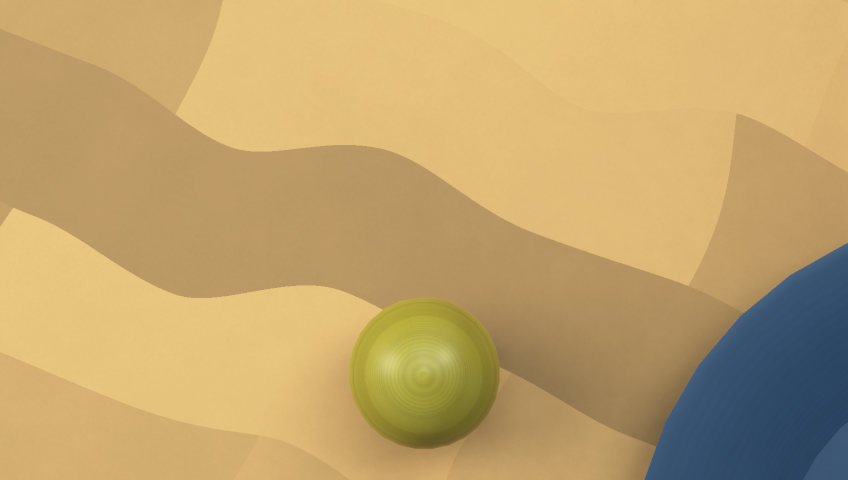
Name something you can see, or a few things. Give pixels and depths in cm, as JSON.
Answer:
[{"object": "ball", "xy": [424, 373], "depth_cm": 30.9}]

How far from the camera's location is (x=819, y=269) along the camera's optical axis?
0.329 meters

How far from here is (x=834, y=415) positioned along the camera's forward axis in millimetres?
337

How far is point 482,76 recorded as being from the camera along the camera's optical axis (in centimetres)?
34.9

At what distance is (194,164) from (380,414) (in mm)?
84

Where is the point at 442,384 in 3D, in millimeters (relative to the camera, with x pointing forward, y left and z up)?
(309, -4, -33)

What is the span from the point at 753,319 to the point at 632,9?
0.085 meters

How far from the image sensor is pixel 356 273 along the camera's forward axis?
34.6 centimetres

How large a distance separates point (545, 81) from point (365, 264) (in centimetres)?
6.5

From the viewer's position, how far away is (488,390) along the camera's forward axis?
12.49 inches

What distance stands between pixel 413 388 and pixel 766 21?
133 mm

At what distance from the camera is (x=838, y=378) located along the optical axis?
1.098 ft

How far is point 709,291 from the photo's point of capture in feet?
1.133

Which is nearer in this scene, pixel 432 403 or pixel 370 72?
pixel 432 403

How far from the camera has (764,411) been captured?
33.2 cm

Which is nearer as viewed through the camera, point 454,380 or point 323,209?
point 454,380

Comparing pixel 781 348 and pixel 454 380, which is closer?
pixel 454 380

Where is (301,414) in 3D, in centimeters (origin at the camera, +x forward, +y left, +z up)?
(34.4, 3.1, -4.4)
